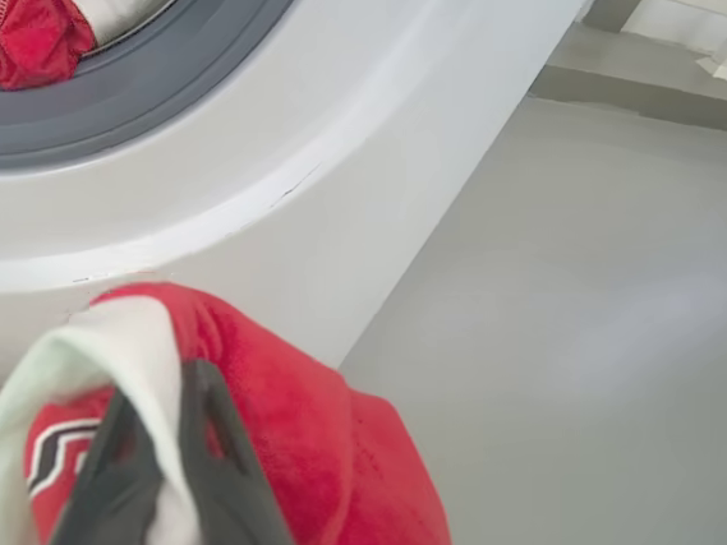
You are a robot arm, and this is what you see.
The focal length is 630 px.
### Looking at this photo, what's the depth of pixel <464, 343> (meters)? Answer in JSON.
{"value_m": 0.828}

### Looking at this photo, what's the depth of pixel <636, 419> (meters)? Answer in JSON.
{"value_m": 0.859}

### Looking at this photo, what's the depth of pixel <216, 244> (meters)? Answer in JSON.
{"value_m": 0.369}

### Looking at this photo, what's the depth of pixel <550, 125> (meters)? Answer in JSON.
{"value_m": 1.385}

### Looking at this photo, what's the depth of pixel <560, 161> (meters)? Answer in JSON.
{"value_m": 1.288}

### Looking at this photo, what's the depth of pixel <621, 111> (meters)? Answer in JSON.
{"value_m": 1.574}

